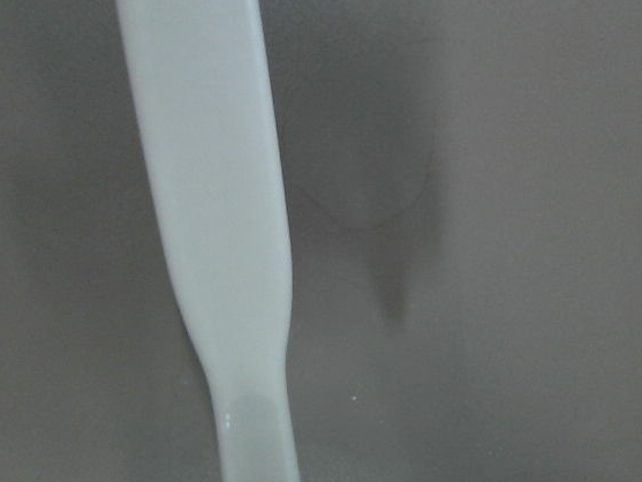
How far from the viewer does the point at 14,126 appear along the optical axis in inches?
7.59

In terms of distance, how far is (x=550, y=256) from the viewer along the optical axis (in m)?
0.232

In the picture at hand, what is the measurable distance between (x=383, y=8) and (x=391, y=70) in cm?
2.3

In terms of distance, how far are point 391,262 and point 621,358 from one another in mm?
120

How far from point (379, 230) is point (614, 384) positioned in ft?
0.443

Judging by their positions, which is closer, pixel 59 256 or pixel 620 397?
pixel 59 256

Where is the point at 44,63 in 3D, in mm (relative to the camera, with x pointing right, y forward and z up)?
(-100, 190, 64)

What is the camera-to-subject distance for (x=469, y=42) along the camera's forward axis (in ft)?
0.689

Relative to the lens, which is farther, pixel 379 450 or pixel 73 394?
pixel 379 450

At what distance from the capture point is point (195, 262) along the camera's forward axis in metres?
0.158

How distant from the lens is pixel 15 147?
194 mm

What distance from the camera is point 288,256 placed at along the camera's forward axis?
167mm

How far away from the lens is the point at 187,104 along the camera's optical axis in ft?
0.493

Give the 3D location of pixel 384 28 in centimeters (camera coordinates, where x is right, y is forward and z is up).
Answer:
(2.4, 20.4, 8.2)

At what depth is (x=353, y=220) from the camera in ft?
0.712

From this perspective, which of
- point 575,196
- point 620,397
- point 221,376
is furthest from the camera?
point 620,397

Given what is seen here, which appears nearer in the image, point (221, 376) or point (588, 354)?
point (221, 376)

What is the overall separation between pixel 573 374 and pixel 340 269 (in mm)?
120

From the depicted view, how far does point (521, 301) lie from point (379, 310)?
0.207ft

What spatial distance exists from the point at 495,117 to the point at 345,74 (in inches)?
2.52

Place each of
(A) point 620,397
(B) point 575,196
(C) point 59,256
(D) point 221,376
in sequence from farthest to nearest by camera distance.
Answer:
(A) point 620,397
(B) point 575,196
(C) point 59,256
(D) point 221,376

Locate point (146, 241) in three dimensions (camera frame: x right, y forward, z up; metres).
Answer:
(-0.068, 0.208, 0.000)

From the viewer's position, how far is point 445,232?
0.223 m
